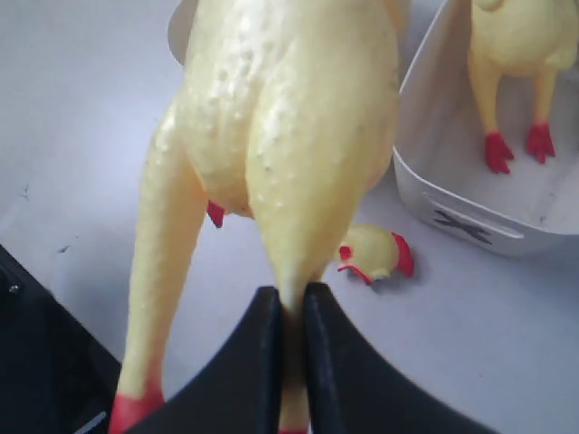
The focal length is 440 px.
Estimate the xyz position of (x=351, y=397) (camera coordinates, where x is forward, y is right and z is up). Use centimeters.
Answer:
(6.8, 1.0, -3.0)

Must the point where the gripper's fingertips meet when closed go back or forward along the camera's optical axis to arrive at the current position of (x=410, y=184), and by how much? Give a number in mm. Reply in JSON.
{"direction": "forward", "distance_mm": 252}

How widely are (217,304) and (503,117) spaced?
36.3 centimetres

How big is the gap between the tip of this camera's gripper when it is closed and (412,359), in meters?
0.347

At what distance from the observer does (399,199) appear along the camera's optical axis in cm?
47.4

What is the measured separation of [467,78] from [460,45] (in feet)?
0.168

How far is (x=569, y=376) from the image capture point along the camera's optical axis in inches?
15.85

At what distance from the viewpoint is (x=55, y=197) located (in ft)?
1.864

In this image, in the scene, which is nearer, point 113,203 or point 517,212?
point 517,212

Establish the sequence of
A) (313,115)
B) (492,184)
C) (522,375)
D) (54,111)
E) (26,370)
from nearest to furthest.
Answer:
(313,115)
(522,375)
(492,184)
(26,370)
(54,111)

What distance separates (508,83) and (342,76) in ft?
1.486

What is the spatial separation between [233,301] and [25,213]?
0.303 metres

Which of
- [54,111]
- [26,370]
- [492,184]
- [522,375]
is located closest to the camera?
[522,375]

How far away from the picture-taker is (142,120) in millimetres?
576

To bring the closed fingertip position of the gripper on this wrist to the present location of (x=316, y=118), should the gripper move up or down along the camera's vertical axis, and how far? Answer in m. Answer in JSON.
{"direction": "up", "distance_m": 0.052}

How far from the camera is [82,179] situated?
567 millimetres

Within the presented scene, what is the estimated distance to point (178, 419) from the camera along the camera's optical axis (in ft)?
0.207

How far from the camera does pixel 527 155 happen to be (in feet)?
1.505

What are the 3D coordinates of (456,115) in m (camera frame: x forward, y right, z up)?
(0.488, 0.183, 0.091)

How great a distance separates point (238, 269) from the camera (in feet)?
1.598

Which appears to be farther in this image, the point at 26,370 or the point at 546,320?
the point at 26,370

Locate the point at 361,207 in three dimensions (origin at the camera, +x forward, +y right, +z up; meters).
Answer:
(0.480, 0.079, -0.009)

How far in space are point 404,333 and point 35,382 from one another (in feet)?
1.380

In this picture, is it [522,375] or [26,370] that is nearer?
[522,375]

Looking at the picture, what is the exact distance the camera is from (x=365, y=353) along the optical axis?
82mm

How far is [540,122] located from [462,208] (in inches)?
6.56

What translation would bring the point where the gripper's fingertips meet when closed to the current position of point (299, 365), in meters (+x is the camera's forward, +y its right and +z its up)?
(-0.019, 0.001, -0.004)
